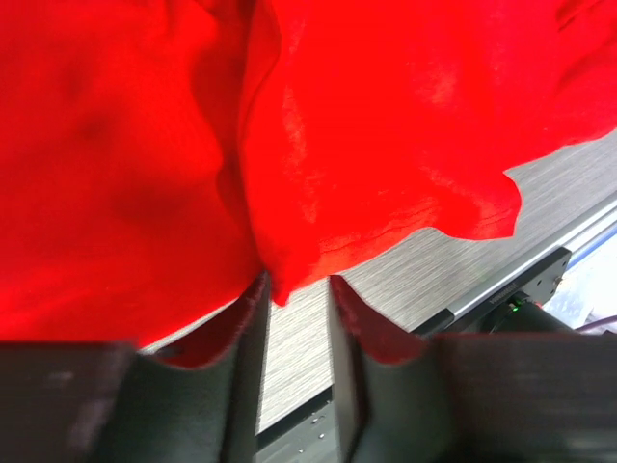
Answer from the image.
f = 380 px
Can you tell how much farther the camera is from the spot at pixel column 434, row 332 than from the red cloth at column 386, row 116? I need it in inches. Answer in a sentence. It's 5.8 inches farther away.
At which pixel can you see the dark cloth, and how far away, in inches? This image doesn't seem to have a dark cloth in it.
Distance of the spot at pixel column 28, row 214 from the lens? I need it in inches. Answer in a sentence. It's 3.9 inches away.
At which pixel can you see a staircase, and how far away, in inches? I don't see any staircase in this image.
